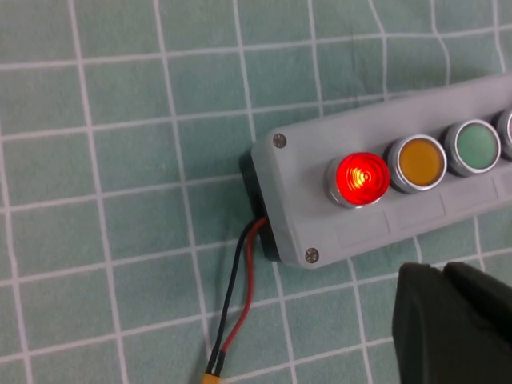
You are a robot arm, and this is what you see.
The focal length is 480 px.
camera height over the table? 28.5cm
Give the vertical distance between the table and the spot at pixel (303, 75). 0.0cm
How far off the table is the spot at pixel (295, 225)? 6.5cm
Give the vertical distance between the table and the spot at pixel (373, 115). 6.5cm
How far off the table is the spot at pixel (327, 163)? 6.5cm
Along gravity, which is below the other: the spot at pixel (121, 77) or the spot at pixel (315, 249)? the spot at pixel (121, 77)
